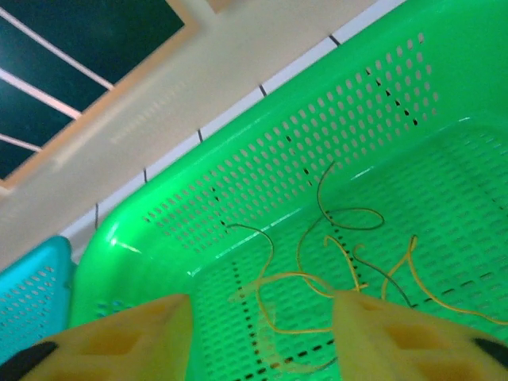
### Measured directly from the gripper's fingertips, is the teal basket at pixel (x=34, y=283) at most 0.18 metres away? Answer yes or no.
No

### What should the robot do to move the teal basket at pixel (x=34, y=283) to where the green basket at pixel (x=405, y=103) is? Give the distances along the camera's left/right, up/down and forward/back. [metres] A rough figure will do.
0.32 to the right, 0.15 up, 0.08 back

